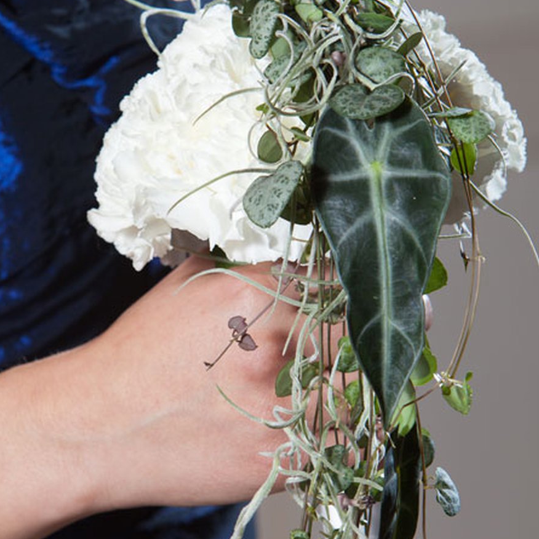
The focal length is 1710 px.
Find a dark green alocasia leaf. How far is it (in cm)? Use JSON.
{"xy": [381, 233], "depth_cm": 50.8}
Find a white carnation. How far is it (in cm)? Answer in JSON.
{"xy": [189, 151], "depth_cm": 57.9}
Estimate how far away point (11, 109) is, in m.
0.764
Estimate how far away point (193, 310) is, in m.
0.609
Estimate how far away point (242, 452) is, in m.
0.621
